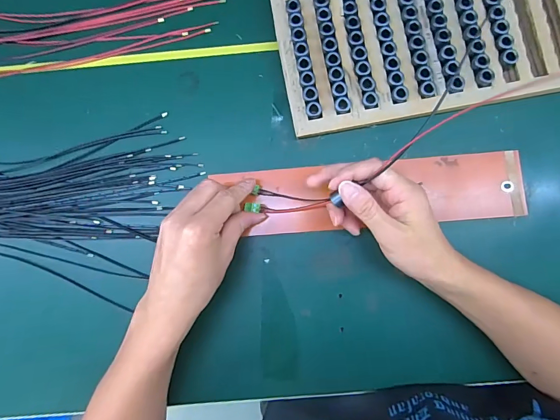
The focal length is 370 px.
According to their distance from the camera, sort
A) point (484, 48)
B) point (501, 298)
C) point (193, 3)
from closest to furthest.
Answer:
point (501, 298) < point (484, 48) < point (193, 3)

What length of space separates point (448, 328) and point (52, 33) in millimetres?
567

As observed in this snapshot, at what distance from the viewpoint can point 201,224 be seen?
33.2 centimetres

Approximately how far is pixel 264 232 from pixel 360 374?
0.18 m

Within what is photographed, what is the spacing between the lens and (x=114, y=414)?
36.0 centimetres

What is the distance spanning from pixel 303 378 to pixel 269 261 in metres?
0.13

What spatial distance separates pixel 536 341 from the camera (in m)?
0.33

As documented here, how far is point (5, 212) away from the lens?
0.44m

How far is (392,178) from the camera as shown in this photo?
1.072 ft

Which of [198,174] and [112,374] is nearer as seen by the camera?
[112,374]

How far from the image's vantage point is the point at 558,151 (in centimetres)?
39.0

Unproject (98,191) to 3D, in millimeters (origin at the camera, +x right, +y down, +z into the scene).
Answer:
(-207, -24, 439)

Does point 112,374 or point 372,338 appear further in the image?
point 372,338

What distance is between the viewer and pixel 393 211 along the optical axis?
333mm

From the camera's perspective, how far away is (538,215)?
15.30 inches

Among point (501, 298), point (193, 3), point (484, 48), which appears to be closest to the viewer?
point (501, 298)

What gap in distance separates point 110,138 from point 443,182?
1.265ft

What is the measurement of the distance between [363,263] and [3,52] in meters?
0.50

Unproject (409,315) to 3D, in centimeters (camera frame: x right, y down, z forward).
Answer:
(13.7, 10.9, 39.4)

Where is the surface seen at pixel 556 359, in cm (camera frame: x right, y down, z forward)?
(24.4, 12.9, 32.4)

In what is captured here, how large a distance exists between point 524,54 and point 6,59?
60.5 centimetres

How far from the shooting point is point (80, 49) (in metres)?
0.45

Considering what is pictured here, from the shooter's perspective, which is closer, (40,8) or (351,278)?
(351,278)
